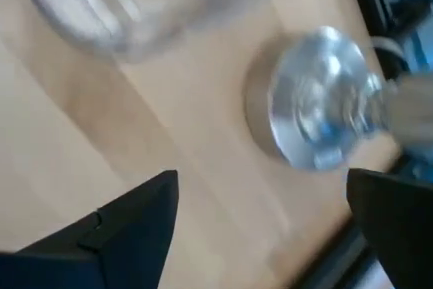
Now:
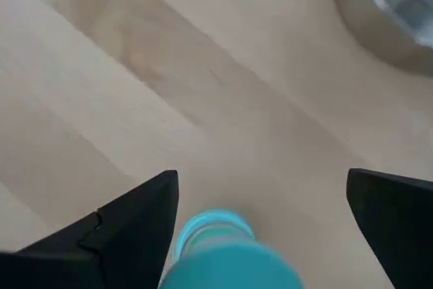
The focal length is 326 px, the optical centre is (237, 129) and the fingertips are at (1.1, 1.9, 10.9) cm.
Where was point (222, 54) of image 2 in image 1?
[154, 122]
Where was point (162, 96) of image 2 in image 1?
[97, 149]
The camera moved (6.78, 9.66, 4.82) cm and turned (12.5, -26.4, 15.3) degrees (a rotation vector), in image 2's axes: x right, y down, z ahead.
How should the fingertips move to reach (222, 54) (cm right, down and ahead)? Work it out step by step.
In image 1: (154, 122)
Lens distortion: small
Corrected for the turn = (154, 122) rotated by (-12.5, 26.4, -15.3) degrees = (317, 196)
Parallax in y = 196 − 54 = 142 px
Pixels from centre = 196 − 129 = 67 px
Depth = (focal length × move down − pixels from centre × move ahead) / parallax = (326 × 9.66 − 67 × 4.82) / 142 = (3149.16 − 322.94) / 142 = 2826.22 / 142 = 19.9 cm
Right of the camera = (x − centre x) × depth / focal length = (222 − 237) × 19.9 / 326 = -0.9 cm
Down from the camera = (y − centre y) × depth / focal length = (54 − 129) × 19.9 / 326 = -4.6 cm
From the fingertips = (right, down, depth) − fingertips = (-0.9, -4.6, 19.9) − (1.1, 1.9, 10.9) = (-2.0, -6.5, 9.0) cm
Would closing now pinch that exact spot? no
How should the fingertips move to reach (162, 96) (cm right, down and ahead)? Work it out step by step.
In image 1: (97, 149)
Lens distortion: small
Corrected for the turn = (97, 149) rotated by (-12.5, 26.4, -15.3) degrees = (271, 234)
Parallax in y = 234 − 96 = 138 px
Pixels from centre = 234 − 129 = 105 px
Depth = (focal length × move down − pixels from centre × move ahead) / parallax = (326 × 9.66 − 105 × 4.82) / 138 = (3149.16 − 506.1) / 138 = 2643.06 / 138 = 19.2 cm
Right of the camera = (x − centre x) × depth / focal length = (162 − 237) × 19.2 / 326 = -4.4 cm
Down from the camera = (y − centre y) × depth / focal length = (96 − 129) × 19.2 / 326 = -1.9 cm
From the fingertips = (right, down, depth) − fingertips = (-4.4, -1.9, 19.2) − (1.1, 1.9, 10.9) = (-5.5, -3.8, 8.3) cm
Would closing now pinch that exact spot? no
